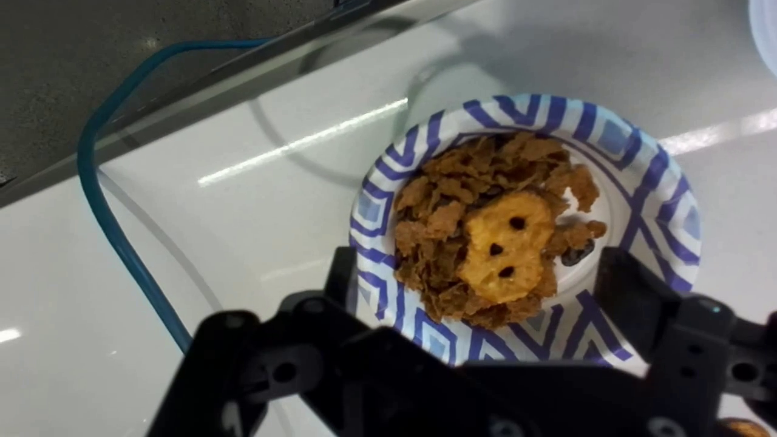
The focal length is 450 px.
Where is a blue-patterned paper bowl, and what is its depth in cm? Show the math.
Position in the image: (646, 204)
Opposite edges: (349, 230), (698, 228)
Span in pixels = √((698 − 349)² + (230 − 228)²) = 349 px
Physical span ≈ 14.3 cm
Distance from the camera = focal length × physical span ÷ span in pixels = 450 × 14.3 ÷ 349 = 18.4 cm
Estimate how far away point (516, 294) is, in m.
0.23
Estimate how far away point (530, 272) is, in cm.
22.2
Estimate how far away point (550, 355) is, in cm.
22.6
